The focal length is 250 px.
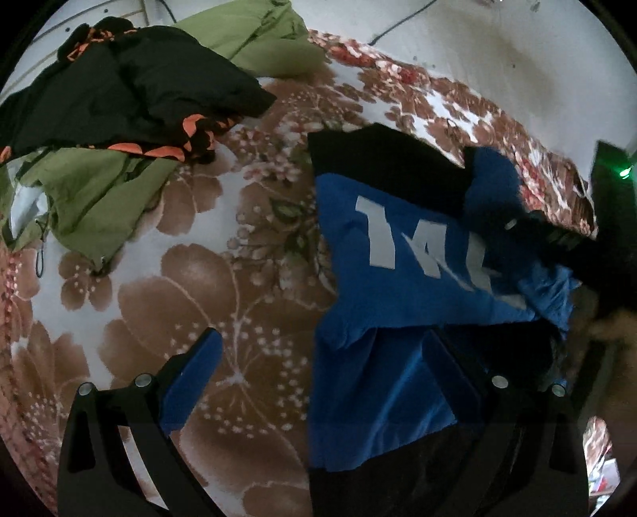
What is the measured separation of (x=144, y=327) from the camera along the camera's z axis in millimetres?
147

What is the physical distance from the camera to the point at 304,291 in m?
0.200

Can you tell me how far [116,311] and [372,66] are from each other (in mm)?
694

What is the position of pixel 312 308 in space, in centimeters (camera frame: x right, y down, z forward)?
(-0.8, 3.7, 19.5)

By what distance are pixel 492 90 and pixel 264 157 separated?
0.824 metres

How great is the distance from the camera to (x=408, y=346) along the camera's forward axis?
174mm

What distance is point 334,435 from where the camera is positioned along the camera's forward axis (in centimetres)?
13.7

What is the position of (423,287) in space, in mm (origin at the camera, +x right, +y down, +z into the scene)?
(74, 18, 169)

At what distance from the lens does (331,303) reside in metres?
0.201

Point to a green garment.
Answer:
[96, 191]

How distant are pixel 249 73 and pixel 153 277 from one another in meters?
0.369

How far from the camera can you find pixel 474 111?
0.527m

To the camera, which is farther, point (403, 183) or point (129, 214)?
point (403, 183)

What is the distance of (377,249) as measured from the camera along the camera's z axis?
17.8 centimetres

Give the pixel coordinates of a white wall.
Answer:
(498, 48)

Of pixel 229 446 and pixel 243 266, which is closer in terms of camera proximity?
pixel 229 446

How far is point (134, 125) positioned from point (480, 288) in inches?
15.23

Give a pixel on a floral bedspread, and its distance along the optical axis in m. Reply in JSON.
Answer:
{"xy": [199, 278], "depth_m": 0.180}

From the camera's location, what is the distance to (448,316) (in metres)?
0.169

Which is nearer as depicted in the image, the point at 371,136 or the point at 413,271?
the point at 413,271
